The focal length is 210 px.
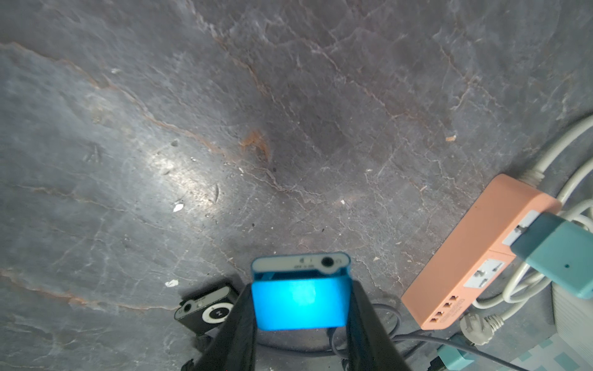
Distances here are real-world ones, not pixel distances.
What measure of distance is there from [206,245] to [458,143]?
0.191 m

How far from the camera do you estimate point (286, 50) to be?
0.098 metres

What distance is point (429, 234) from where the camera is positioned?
0.634 ft

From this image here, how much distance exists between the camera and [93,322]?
0.138 meters

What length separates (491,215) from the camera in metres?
0.177

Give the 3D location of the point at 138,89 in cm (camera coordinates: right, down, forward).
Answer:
(-7.0, -3.7, 9.0)

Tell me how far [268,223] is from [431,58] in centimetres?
13.5

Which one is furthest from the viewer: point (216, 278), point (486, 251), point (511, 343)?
point (511, 343)

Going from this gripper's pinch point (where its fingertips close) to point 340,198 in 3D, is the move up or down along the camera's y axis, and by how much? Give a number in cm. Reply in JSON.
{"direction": "up", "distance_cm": 3.8}

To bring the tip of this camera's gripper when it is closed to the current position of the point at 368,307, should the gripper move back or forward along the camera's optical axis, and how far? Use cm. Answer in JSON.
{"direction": "back", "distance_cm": 2.0}

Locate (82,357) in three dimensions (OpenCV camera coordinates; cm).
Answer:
(-15.5, 11.9, 14.8)

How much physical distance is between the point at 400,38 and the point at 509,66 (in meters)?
0.088

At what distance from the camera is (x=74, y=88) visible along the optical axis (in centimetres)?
8.5

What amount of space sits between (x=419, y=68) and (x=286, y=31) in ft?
0.261

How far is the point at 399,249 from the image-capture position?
191mm

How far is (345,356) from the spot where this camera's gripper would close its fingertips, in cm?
21.3

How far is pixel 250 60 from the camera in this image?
0.096m

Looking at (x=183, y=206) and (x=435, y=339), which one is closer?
(x=183, y=206)

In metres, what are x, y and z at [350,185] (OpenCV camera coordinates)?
(0.036, 0.004, 0.144)

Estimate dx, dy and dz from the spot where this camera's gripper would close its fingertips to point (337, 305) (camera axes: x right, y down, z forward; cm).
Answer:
(1.5, -0.4, -1.3)

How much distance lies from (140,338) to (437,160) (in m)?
0.254

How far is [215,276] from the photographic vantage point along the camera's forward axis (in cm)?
14.8

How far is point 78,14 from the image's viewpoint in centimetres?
7.6

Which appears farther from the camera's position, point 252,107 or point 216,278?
point 216,278

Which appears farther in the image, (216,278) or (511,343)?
(511,343)

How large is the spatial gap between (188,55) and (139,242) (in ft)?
0.334

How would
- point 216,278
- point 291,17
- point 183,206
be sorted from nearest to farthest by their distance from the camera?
point 291,17 → point 183,206 → point 216,278
